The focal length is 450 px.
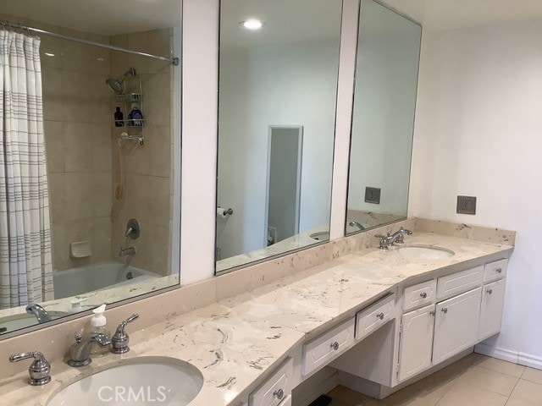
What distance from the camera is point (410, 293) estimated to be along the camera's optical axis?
2.37 meters

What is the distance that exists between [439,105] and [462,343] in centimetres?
165

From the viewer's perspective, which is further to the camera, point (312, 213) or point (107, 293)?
point (312, 213)

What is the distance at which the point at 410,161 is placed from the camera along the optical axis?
133 inches

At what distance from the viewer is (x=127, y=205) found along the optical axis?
6.74 ft

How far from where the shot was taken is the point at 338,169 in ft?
8.67

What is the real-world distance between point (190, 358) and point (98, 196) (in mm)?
1017

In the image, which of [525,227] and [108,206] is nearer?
[108,206]

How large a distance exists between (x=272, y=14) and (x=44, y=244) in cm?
160

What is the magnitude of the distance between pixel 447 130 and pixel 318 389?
200cm

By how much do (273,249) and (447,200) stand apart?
5.32 ft

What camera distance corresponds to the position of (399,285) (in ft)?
7.43

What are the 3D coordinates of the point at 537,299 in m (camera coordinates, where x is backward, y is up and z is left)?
(-3.01, -0.64, -1.77)

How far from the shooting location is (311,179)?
2.80 meters

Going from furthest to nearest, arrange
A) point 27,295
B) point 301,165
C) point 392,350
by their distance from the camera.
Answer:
1. point 301,165
2. point 392,350
3. point 27,295

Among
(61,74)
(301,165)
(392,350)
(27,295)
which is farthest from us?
(301,165)

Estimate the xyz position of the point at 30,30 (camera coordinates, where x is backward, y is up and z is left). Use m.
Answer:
(-1.64, 0.62, 0.87)

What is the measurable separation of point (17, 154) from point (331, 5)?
1770 millimetres

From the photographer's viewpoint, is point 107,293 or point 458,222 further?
point 458,222

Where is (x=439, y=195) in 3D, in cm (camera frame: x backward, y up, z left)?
(-334, 5, -125)

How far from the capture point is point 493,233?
3.11 meters

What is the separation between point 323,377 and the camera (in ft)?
8.86

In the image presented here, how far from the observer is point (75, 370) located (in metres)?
1.27
